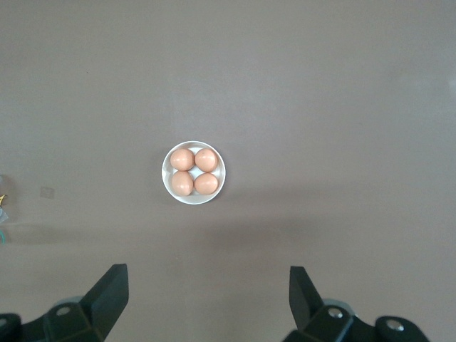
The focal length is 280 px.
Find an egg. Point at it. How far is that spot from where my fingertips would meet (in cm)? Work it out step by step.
Where the fingertips would meet: pixel (211, 272), depth ≈ 16.4 cm
Egg: pixel (206, 160), depth ≈ 50.7 cm
Forward = object depth - fingertip depth = 50.7 - 16.4 = 34.3 cm
Right of the fingertips ≈ -3.1 cm
Down from the fingertips ≈ -8.1 cm
Straight-line distance = √(forward² + right² + down²) = √(34.3² + (-3.1)² + (-8.1)²) = 35.4 cm
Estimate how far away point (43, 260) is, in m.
0.588
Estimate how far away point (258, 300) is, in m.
0.586
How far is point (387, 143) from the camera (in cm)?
54.5
